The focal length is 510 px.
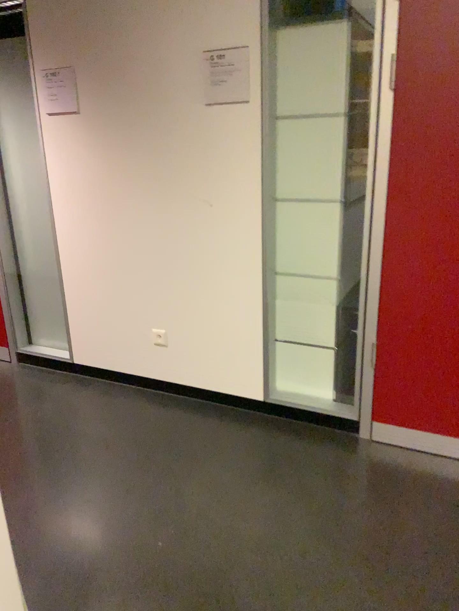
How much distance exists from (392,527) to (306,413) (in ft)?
2.43

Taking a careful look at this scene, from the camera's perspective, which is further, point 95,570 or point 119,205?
point 119,205

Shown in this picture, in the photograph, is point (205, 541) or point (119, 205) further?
point (119, 205)

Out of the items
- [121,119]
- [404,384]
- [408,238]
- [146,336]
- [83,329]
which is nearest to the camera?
[408,238]

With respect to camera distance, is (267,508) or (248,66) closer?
(267,508)

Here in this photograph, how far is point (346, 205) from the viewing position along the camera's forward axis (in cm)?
220

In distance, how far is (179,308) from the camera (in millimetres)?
2619

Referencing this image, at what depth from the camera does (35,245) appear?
3.09m

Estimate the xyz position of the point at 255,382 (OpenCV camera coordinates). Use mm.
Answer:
(136, 416, 2541)

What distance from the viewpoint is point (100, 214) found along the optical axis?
267cm

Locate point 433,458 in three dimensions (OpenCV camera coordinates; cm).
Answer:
(89, 69, 221)

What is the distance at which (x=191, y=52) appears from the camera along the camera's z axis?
2.20 metres

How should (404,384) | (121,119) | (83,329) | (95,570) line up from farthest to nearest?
(83,329) > (121,119) > (404,384) > (95,570)

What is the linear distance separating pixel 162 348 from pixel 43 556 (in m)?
1.22

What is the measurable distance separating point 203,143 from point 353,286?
37.1 inches

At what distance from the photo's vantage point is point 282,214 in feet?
7.72

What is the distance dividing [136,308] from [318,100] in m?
1.38

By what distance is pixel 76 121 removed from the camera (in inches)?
101

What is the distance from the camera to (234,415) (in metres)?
2.58

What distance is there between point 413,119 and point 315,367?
121cm

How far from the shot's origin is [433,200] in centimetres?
194

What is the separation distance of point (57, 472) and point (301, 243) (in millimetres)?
1480

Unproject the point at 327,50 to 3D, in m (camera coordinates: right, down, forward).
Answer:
(0.40, -1.01, 2.05)
